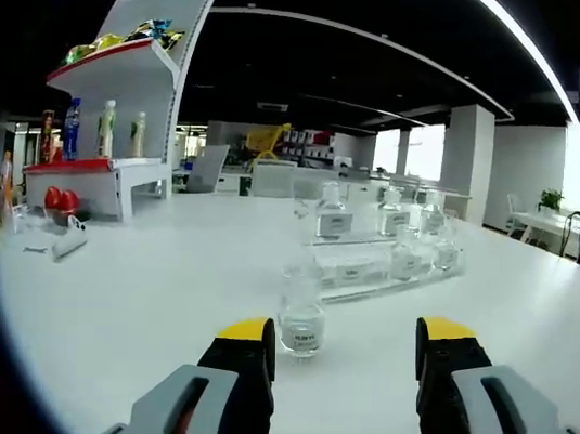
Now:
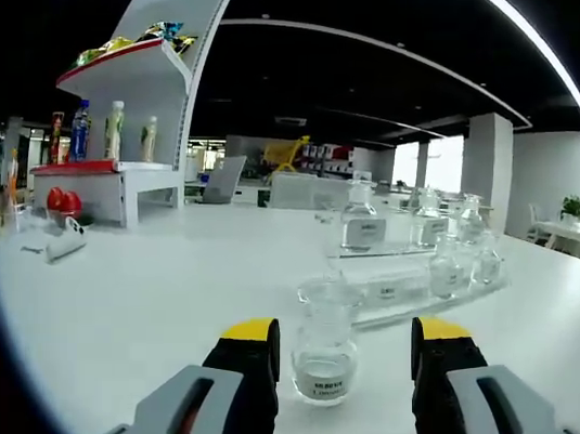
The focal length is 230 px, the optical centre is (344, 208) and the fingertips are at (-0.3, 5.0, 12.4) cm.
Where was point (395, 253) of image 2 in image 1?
[360, 242]
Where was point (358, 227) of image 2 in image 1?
[329, 220]
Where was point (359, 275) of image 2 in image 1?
[329, 259]
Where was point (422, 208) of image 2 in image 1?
[386, 203]
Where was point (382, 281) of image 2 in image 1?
[348, 265]
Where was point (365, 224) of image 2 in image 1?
[335, 218]
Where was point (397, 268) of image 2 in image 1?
[361, 254]
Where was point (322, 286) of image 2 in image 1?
[299, 267]
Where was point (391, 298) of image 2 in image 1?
[355, 278]
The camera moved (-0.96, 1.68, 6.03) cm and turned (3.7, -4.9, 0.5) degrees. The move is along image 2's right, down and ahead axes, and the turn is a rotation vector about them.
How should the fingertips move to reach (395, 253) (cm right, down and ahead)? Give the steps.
In image 1: (360, 242)
Lens distortion: too large to triangulate
Estimated depth ≈ 28.2 cm
Right of the camera ≈ 6.4 cm
Down from the camera ≈ 5.8 cm
From the fingertips = (right, down, depth) − fingertips = (6.4, 5.8, 28.2) − (-0.3, 5.0, 12.4) = (6.7, 0.8, 15.8) cm
Is that point where the fingertips would close? no
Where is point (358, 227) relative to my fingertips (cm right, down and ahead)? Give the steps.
In image 1: (329, 220)
Lens distortion: small
Without the rotation = (329, 220) rotated by (-3.7, 4.9, -0.5) degrees = (349, 235)
Disparity in x = 349 − 358 = -9 px, too small to triangulate
Estimated depth ≈ 27.3 cm
Right of the camera ≈ 1.6 cm
Down from the camera ≈ 2.4 cm
From the fingertips = (right, down, depth) − fingertips = (1.6, 2.4, 27.3) − (-0.3, 5.0, 12.4) = (1.9, -2.6, 14.9) cm
Is that point where the fingertips would close? no
